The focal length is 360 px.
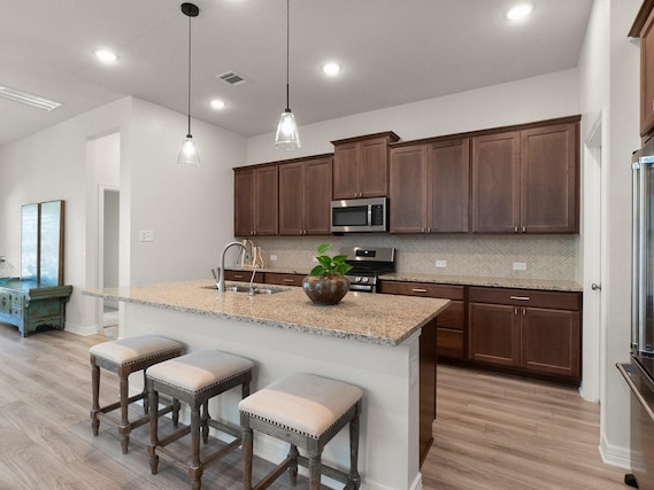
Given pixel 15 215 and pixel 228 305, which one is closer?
pixel 228 305

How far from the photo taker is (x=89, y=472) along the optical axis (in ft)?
6.32

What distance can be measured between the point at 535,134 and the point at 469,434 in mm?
2663

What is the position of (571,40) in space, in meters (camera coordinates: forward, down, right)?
(2.98, -1.68, 2.01)

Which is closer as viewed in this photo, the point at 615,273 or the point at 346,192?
the point at 615,273

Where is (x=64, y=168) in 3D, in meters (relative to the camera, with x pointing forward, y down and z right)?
(5.01, -1.08, -3.67)

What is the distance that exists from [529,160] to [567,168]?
314 mm

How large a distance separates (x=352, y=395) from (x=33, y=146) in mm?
6498

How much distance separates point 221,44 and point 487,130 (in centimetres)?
260

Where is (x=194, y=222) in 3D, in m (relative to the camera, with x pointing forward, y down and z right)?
(4.86, -0.31, -1.79)

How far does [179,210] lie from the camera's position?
15.2ft

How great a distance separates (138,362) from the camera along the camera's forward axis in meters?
2.14

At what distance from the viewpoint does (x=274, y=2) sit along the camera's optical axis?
252 centimetres

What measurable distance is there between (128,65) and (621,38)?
3803 millimetres

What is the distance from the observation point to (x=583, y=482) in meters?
1.86

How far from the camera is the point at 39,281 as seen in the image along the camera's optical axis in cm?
534

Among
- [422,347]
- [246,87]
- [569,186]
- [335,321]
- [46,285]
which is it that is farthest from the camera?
[46,285]

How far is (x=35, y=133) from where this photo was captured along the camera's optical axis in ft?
18.0

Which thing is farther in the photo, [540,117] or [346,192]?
[346,192]

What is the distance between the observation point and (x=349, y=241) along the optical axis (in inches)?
186

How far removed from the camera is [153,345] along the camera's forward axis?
225cm

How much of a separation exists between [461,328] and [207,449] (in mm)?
2429

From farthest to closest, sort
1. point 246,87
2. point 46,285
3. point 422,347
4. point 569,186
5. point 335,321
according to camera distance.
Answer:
point 46,285 > point 246,87 > point 569,186 > point 422,347 > point 335,321
